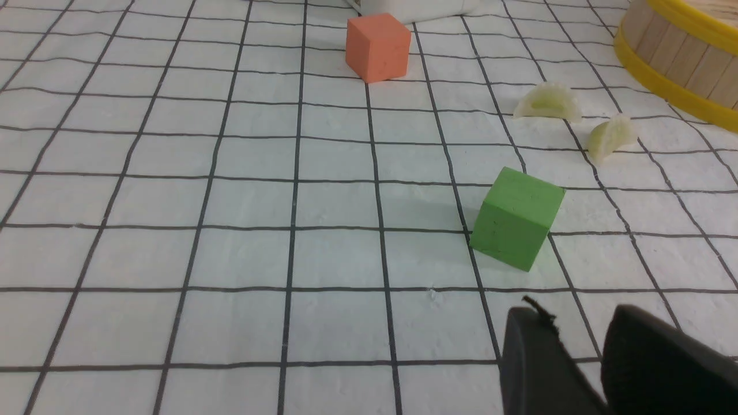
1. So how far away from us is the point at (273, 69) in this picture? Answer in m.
0.411 metres.
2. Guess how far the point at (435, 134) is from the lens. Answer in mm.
367 millimetres.
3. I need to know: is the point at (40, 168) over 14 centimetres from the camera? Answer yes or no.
Yes.
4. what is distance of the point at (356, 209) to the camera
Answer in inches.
12.1 inches.
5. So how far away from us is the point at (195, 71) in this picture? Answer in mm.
398 millimetres.
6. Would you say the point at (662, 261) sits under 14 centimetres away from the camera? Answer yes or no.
No.
